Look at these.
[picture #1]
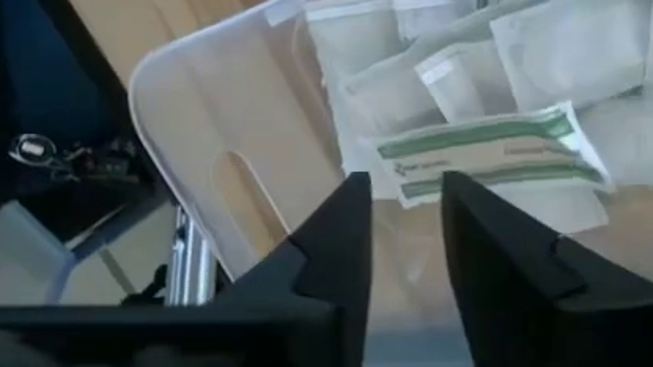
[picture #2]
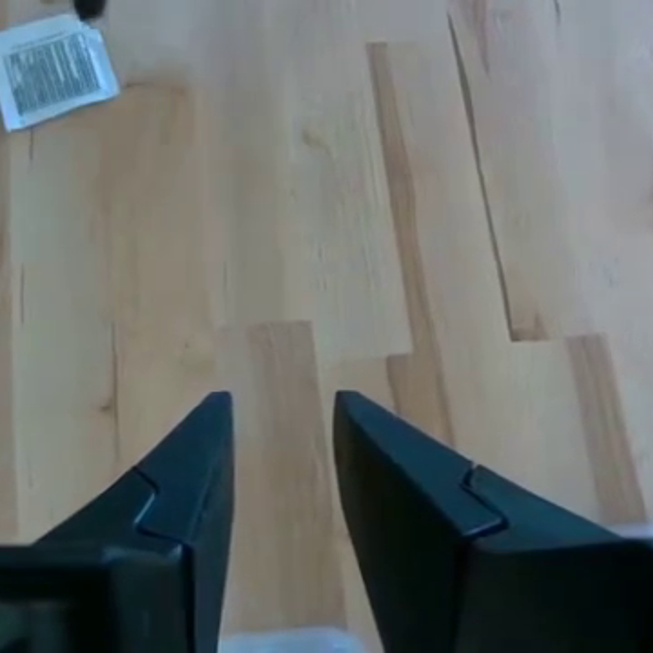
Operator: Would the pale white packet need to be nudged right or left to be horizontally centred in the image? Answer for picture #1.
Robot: Left
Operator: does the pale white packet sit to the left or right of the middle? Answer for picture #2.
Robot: Left
